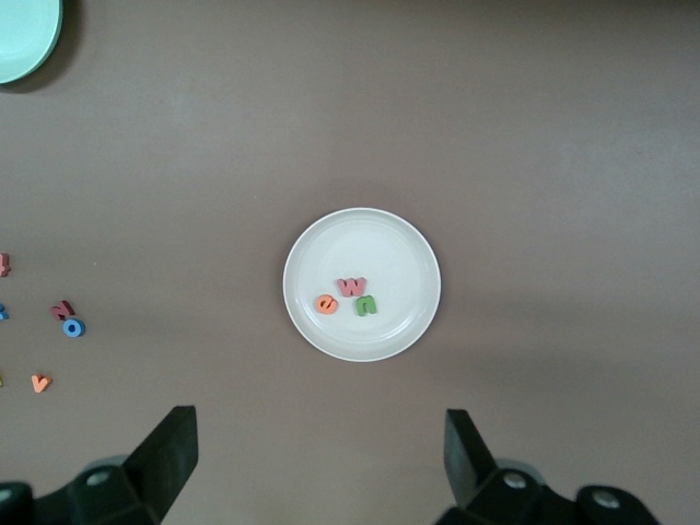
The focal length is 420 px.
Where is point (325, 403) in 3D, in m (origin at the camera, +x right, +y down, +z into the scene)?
(-0.038, 0.193, 0.588)

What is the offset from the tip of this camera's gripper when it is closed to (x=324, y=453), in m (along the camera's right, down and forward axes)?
(-0.030, 0.210, 0.437)

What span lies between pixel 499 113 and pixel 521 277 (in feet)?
0.680

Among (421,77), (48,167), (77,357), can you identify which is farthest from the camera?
(77,357)

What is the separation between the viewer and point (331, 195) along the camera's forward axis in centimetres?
53.9

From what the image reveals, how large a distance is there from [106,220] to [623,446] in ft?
2.511

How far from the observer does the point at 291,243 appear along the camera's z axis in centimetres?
55.3

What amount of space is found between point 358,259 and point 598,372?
35.5 cm

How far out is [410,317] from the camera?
1.811 ft

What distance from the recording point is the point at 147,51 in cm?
52.0

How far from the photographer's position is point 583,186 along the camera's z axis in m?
0.523

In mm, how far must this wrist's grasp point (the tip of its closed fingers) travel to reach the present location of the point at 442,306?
413

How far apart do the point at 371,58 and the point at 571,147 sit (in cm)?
26.7

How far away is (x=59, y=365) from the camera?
0.598 metres

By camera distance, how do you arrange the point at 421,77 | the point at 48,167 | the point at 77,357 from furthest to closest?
the point at 77,357 > the point at 48,167 > the point at 421,77

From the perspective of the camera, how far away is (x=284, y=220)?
1.797 feet

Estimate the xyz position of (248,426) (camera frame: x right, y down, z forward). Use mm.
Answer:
(-148, 230, 600)

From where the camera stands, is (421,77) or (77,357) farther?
(77,357)

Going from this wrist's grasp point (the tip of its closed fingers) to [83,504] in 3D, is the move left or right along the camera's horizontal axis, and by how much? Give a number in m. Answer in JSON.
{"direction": "left", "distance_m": 0.051}

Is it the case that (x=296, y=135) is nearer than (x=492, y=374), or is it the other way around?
(x=296, y=135)

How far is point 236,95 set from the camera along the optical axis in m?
0.524

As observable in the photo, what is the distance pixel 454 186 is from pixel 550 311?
0.679 feet

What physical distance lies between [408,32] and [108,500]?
1.765 ft

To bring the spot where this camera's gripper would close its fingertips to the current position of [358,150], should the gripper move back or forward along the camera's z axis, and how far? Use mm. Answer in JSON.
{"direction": "forward", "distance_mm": 365}

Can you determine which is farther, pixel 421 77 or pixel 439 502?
pixel 439 502

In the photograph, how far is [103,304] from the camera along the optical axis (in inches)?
22.81

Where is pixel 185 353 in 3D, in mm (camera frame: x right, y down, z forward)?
(-233, 125, 586)
